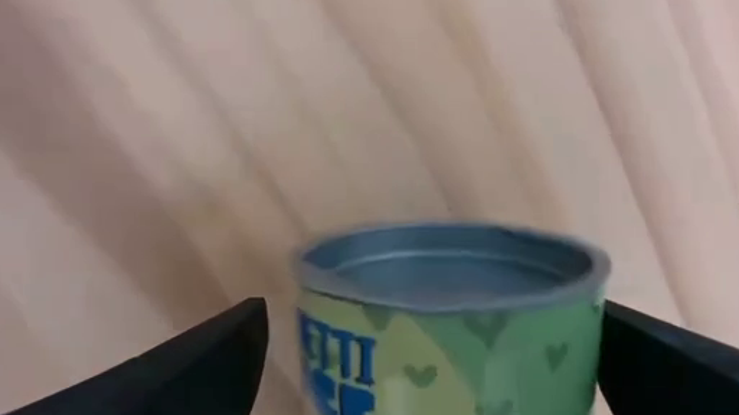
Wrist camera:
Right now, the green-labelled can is 3.8 cm from the gripper tips.
